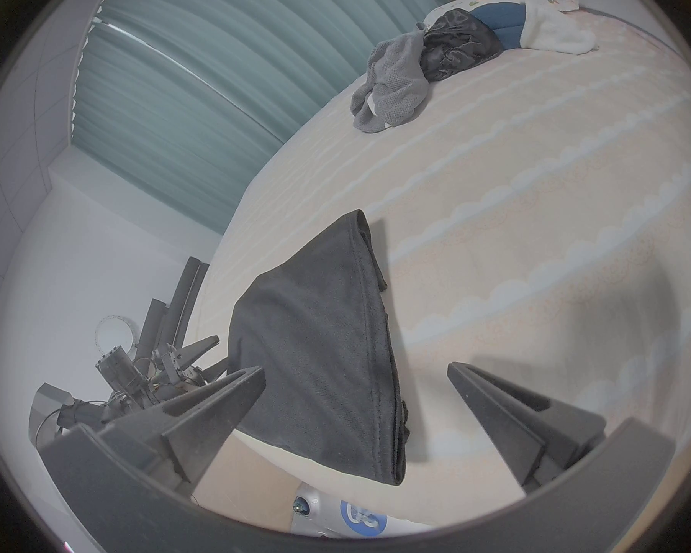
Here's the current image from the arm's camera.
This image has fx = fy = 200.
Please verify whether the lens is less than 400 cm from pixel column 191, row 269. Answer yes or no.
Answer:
Yes
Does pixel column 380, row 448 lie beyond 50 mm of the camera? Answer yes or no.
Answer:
Yes
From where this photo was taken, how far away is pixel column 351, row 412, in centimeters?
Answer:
Approximately 13.0 cm
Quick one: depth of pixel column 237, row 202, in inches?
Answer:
Approximately 77.6 in
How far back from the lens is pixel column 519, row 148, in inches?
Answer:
Approximately 4.7 in
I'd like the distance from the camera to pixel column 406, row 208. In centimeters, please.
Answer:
Approximately 19.0 cm
